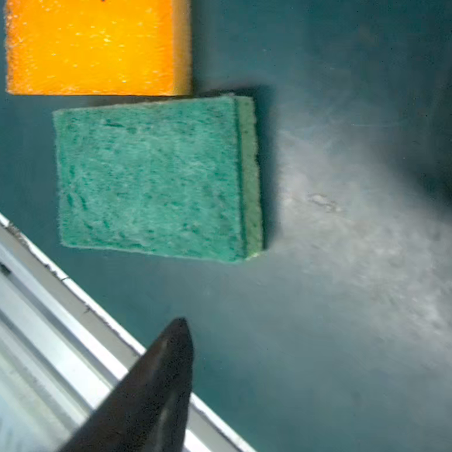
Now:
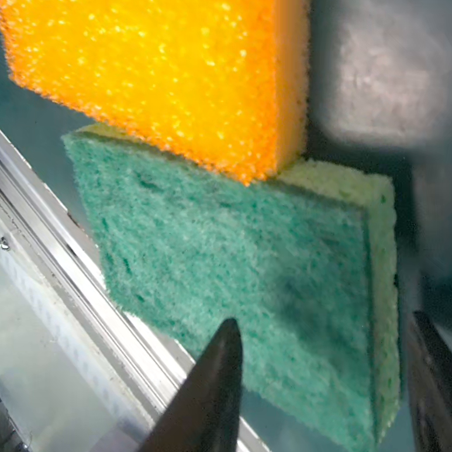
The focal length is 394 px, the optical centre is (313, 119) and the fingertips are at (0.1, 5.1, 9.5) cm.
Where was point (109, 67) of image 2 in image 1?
[83, 59]
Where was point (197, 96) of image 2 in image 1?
[135, 56]
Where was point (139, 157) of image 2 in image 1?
[112, 109]
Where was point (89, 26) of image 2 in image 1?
[75, 39]
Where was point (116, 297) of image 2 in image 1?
[69, 236]
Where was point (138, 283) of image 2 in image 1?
[90, 213]
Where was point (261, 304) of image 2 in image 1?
[180, 179]
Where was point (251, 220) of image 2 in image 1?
[178, 122]
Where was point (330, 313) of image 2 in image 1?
[218, 162]
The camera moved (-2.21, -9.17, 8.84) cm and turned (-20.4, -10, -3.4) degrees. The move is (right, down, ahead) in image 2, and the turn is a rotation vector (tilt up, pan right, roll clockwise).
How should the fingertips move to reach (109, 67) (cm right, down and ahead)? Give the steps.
In image 1: (83, 59)
Lens distortion: small
Corrected for the turn = (83, 59) rotated by (20.4, 10, 3.4) degrees = (153, -100)
Disparity in y = -100 − 67 = -167 px
Pixels from centre = -100 − 119 = -219 px
Depth = (focal length × move down − pixels from centre × move ahead) / disparity = (394 × (-9.17) − (-219) × 8.84) / (-167) = (-3612.98 − (-1935.96)) / (-167) = -1677.02 / (-167) = 10.0 cm
Right of the camera = (x − centre x) × depth / focal length = (109 − 313) × 10.0 / 394 = -5.2 cm
Down from the camera = (y − centre y) × depth / focal length = (67 − 119) × 10.0 / 394 = -1.3 cm
From the fingertips = (right, down, depth) − fingertips = (-5.2, -1.3, 10.0) − (0.1, 5.1, 9.5) = (-5.3, -6.4, 0.5) cm
If I closed now, would that point be between the fingertips? no
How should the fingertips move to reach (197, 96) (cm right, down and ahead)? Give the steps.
In image 1: (135, 56)
Lens distortion: small
Corrected for the turn = (135, 56) rotated by (20.4, 10, 3.4) degrees = (204, -104)
Disparity in y = -104 − 96 = -200 px
Pixels from centre = -104 − 119 = -223 px
Depth = (focal length × move down − pixels from centre × move ahead) / disparity = (394 × (-9.17) − (-223) × 8.84) / (-200) = (-3612.98 − (-1971.32)) / (-200) = -1641.66 / (-200) = 8.2 cm
Right of the camera = (x − centre x) × depth / focal length = (197 − 313) × 8.2 / 394 = -2.4 cm
Down from the camera = (y − centre y) × depth / focal length = (96 − 119) × 8.2 / 394 = -0.5 cm
From the fingertips = (right, down, depth) − fingertips = (-2.4, -0.5, 8.2) − (0.1, 5.1, 9.5) = (-2.5, -5.6, -1.3) cm
If I closed now, would that point be between the fingertips? no
